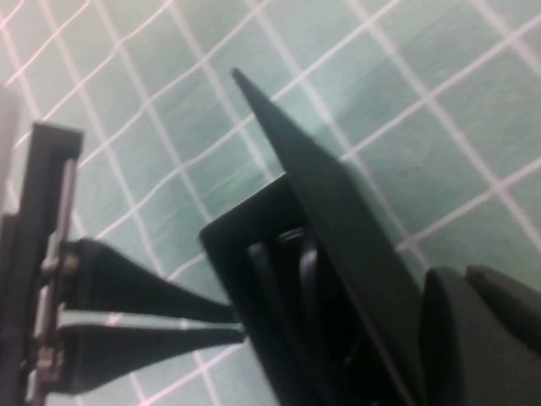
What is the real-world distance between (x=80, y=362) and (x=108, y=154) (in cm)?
15.3

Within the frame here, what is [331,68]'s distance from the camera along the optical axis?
240 millimetres

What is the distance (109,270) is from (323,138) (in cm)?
11.3

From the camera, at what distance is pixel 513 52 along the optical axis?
0.669 ft

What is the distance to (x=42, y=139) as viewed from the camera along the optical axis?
18.4cm

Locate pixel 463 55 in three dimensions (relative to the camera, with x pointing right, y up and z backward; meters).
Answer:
(0.083, 0.063, -0.213)

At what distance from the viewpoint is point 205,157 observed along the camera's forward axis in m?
0.265

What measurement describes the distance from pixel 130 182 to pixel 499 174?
0.187 m

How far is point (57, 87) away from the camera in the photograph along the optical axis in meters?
0.328

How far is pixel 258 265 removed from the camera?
22.0cm

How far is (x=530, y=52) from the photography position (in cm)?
20.1

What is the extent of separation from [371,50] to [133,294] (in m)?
0.148

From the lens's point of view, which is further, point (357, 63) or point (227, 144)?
point (227, 144)

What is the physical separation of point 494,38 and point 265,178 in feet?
0.374

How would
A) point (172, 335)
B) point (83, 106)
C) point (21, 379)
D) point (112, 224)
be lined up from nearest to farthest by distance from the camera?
1. point (21, 379)
2. point (172, 335)
3. point (112, 224)
4. point (83, 106)

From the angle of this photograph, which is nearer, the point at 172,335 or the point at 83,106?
the point at 172,335

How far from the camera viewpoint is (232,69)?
0.262 m

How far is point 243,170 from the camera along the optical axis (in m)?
0.253

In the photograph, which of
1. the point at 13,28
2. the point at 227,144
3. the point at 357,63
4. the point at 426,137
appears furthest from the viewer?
the point at 13,28

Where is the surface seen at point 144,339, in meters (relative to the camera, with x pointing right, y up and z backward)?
(-0.043, -0.047, -0.184)

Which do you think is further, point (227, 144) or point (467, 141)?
point (227, 144)

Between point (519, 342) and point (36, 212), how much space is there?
0.155m

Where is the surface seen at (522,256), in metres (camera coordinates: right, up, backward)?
(0.096, -0.018, -0.190)
